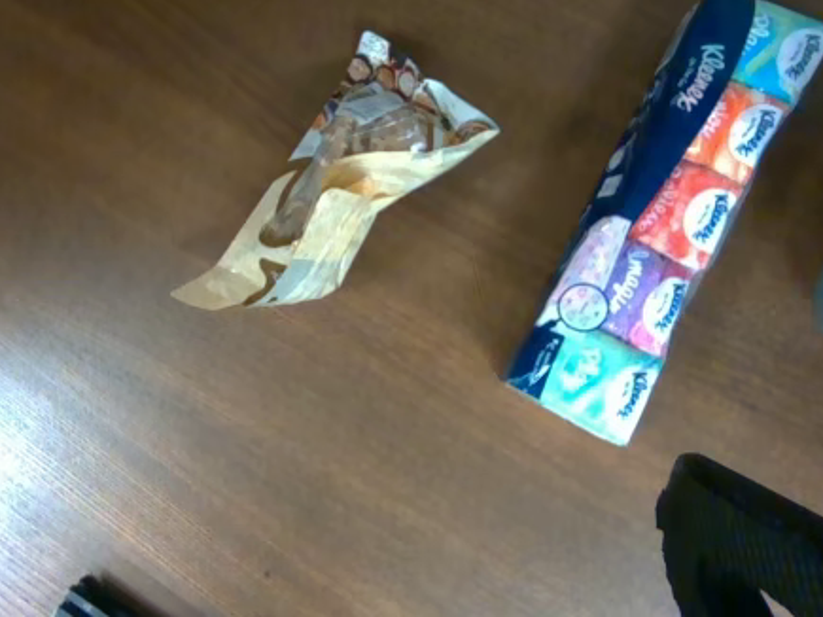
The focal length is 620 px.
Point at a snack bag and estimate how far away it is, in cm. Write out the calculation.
Pixel: (396, 131)
Edges: (267, 304), (432, 80)
Span in pixels = sqrt((432 - 267)^2 + (304 - 80)^2) = 278 px
Real span ≈ 16.7 cm
Distance = focal length * real span / span in pixels = 620 * 16.7 / 278 = 37.2 cm
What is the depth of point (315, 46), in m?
0.436
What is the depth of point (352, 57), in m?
0.432
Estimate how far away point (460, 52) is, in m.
0.424
